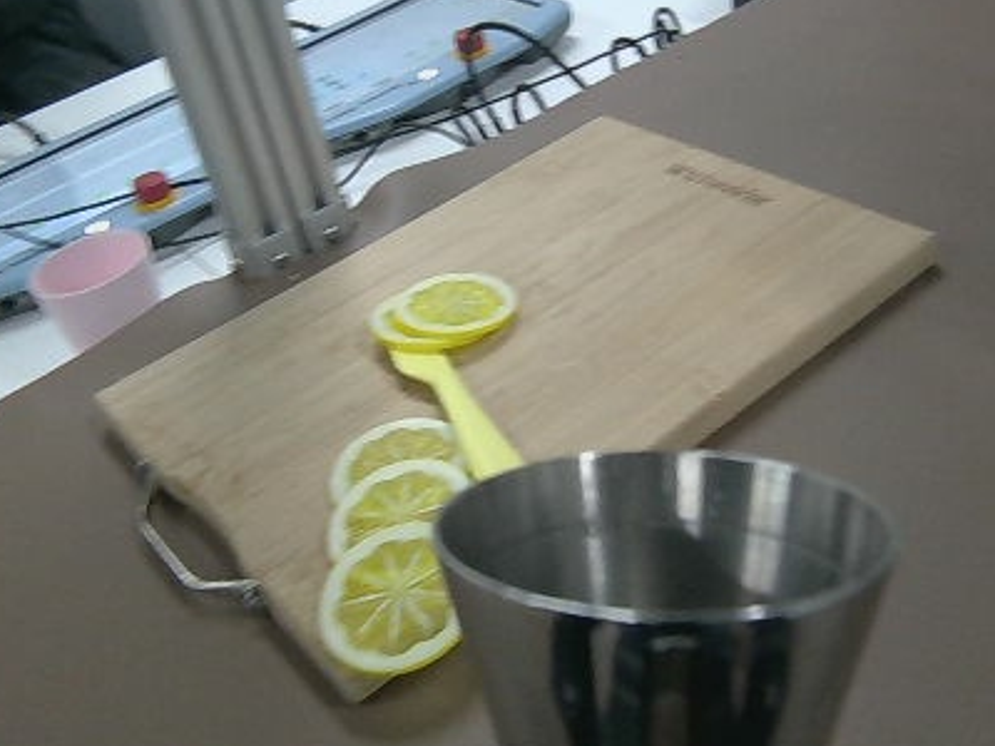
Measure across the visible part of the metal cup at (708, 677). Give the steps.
Physical span: about 3.8 cm
Endpoints: (483, 677), (849, 677)
Span in the image = 849 - 483 = 366 px
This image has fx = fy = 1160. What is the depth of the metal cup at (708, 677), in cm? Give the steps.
Distance from the camera = focal length * physical span / span in the image = 1160 * 3.8 / 366 = 12.0 cm
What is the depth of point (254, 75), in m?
0.601
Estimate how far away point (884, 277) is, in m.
0.528
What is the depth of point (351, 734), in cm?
39.1
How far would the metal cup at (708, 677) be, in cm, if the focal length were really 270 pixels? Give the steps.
Distance from the camera = focal length * physical span / span in the image = 270 * 3.8 / 366 = 2.8 cm
